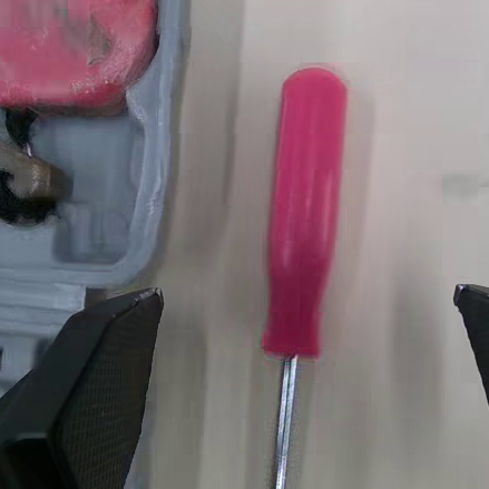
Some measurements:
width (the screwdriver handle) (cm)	2
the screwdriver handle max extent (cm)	9
